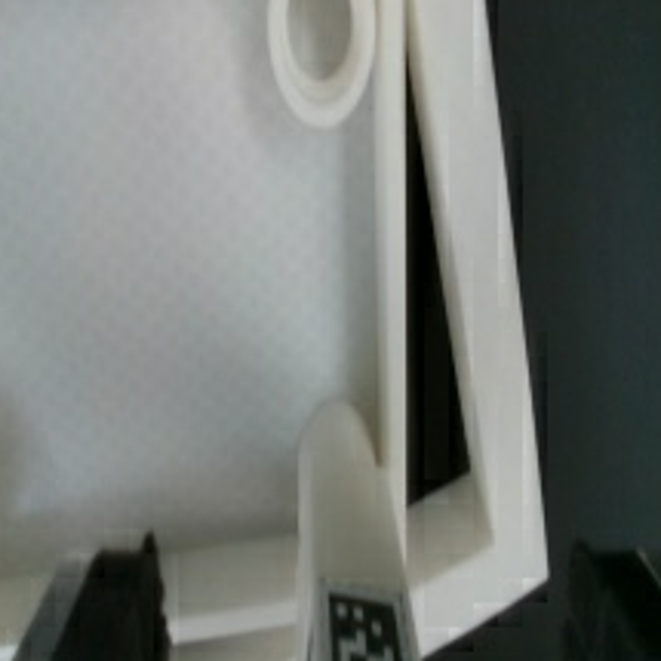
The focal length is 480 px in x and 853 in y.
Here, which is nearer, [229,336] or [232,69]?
[232,69]

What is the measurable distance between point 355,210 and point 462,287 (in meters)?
0.045

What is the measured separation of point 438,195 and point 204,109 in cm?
8.7

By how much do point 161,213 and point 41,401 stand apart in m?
0.068

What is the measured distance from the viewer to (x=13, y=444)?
20.2cm

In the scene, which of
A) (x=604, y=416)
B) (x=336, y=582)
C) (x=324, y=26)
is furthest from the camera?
(x=604, y=416)

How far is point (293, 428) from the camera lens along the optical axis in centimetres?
21.0

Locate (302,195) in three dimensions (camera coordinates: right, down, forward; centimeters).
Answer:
(-1.1, -3.0, 18.8)

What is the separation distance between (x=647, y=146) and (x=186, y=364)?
19.3cm

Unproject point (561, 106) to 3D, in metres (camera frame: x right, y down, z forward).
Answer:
(0.090, -0.049, 0.189)

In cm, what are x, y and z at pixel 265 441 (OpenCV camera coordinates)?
(-2.8, 2.7, 21.0)

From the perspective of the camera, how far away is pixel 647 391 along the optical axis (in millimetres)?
220

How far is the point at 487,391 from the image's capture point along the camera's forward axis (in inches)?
7.22

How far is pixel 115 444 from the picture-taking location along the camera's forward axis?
20.5cm

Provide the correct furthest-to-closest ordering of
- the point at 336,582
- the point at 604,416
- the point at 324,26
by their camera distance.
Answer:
the point at 604,416
the point at 324,26
the point at 336,582

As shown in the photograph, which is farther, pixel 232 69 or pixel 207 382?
pixel 207 382

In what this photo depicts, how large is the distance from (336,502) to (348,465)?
0.048 feet

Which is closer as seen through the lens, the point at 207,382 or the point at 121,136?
the point at 121,136

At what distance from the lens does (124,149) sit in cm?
18.0

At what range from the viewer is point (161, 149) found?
181 mm

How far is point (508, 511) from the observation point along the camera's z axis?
0.195 metres

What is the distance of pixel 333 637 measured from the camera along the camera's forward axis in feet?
0.438
